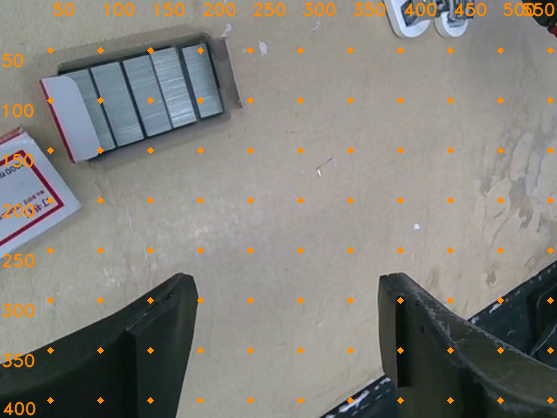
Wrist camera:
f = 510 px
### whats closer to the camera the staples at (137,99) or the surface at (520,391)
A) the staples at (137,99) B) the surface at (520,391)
B)

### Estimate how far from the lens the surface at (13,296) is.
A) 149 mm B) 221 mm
B)

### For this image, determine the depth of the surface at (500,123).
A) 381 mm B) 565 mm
A)

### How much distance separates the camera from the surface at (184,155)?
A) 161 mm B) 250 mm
B)

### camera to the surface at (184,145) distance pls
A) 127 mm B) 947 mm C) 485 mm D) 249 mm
D)

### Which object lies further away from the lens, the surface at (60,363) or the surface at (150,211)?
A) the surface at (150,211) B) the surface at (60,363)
A)

